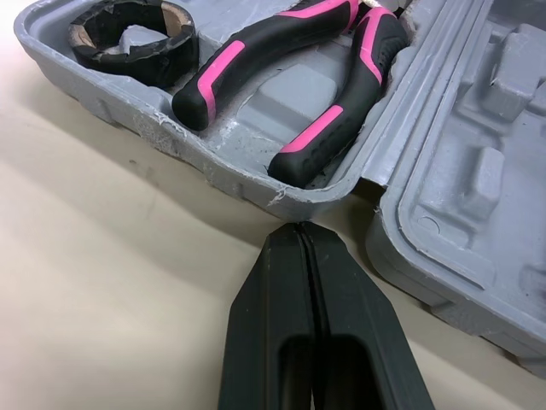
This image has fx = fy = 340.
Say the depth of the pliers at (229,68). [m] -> Approximately 0.103 m.
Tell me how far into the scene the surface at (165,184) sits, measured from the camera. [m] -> Looks like 0.103 m.
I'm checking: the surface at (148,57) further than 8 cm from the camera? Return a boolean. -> True
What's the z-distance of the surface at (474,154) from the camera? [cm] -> Somewhere near 11.3 cm.
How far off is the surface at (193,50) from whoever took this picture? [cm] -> That's 11.5 cm.
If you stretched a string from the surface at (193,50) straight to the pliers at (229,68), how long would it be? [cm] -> My estimate is 2.1 cm.
